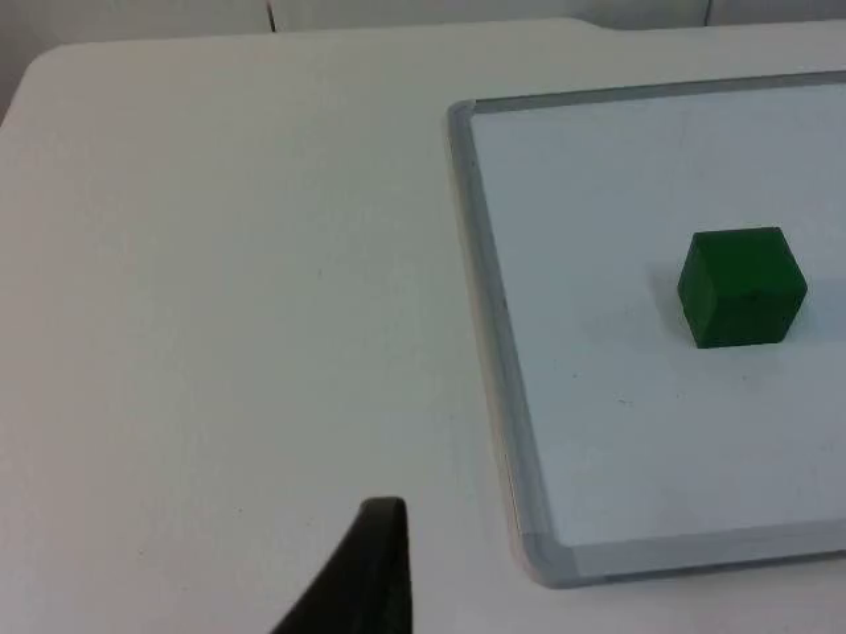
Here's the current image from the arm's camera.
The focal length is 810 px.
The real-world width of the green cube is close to 2.8 inches.
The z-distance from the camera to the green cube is 17.3 inches.
